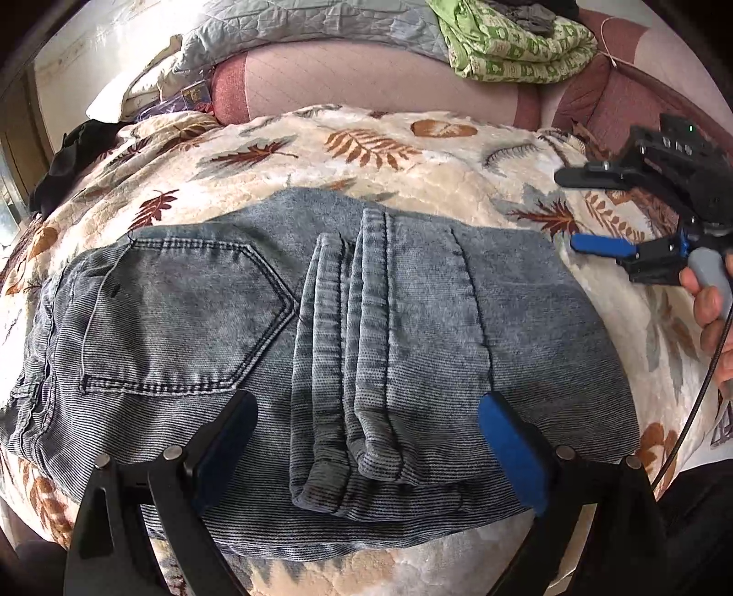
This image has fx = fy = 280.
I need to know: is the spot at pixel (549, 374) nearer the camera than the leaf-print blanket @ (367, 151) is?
yes
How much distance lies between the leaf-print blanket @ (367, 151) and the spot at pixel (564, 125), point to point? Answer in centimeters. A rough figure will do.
62 centimeters
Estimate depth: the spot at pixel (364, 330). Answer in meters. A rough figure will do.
0.14 meters
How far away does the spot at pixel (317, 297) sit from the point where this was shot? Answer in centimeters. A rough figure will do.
15 centimeters
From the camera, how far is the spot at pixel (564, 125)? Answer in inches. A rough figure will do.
19 inches
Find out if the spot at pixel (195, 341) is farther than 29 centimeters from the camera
no
